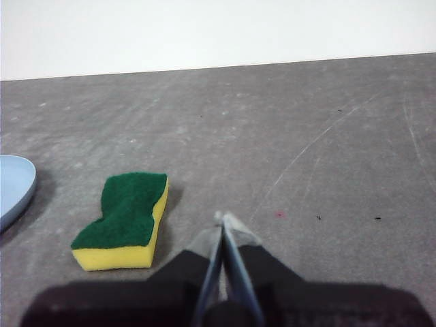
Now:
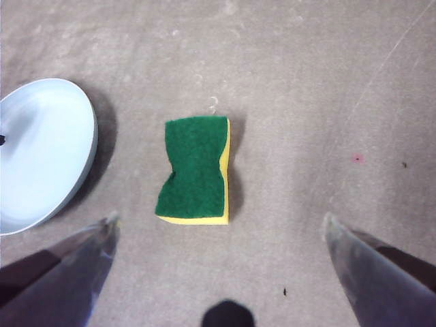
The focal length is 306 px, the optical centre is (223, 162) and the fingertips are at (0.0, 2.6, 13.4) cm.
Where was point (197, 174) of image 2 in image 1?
[129, 210]
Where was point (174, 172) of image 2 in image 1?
[103, 218]
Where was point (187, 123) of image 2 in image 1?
[128, 176]
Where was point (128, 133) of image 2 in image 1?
[62, 201]
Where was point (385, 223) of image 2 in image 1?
[308, 261]
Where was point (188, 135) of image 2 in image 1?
[127, 184]
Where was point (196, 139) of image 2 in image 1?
[135, 186]
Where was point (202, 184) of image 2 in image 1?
[132, 219]
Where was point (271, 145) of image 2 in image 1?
[204, 207]
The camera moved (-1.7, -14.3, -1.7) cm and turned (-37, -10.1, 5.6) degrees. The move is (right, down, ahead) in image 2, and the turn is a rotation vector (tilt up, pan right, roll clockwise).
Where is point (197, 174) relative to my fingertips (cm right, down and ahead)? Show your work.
Same point in image 1: (129, 210)
Lens distortion: small
With the camera's turn undone = (129, 210) rotated by (37, 10.1, -5.6) degrees = (175, 8)
Disparity in y = 8 - 174 = -166 px
Pixels from centre = 8 - 162 = -154 px
Depth = (focal length · move down - pixels from centre · move ahead) / disparity = (306 · (-14.3) - (-154) · (-1.7)) / (-166) = (-4375.8 - 261.8) / (-166) = -4637.6 / (-166) = 27.9 cm
Right of the camera = (x - centre x) · depth / focal length = (197 - 223) · 27.9 / 306 = -2.4 cm
Down from the camera = (y - centre y) · depth / focal length = (174 - 162) · 27.9 / 306 = 1.1 cm
From the fingertips = (right, down, depth) - fingertips = (-2.4, 1.1, 27.9) - (0.0, 2.6, 13.4) = (-2.4, -1.5, 14.5) cm
Between the fingers? no
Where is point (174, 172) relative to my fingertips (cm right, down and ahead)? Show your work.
Same point in image 1: (103, 218)
Lens distortion: small
With the camera's turn undone = (103, 218) rotated by (37, 10.1, -5.6) degrees = (152, 21)
Disparity in y = 21 - 172 = -151 px
Pixels from centre = 21 - 162 = -141 px
Depth = (focal length · move down - pixels from centre · move ahead) / disparity = (306 · (-14.3) - (-141) · (-1.7)) / (-151) = (-4375.8 - 239.7) / (-151) = -4615.5 / (-151) = 30.6 cm
Right of the camera = (x - centre x) · depth / focal length = (174 - 223) · 30.6 / 306 = -4.9 cm
Down from the camera = (y - centre y) · depth / focal length = (172 - 162) · 30.6 / 306 = 1.0 cm
From the fingertips = (right, down, depth) - fingertips = (-4.9, 1.0, 30.6) - (0.0, 2.6, 13.4) = (-4.9, -1.6, 17.2) cm
Between the fingers? no
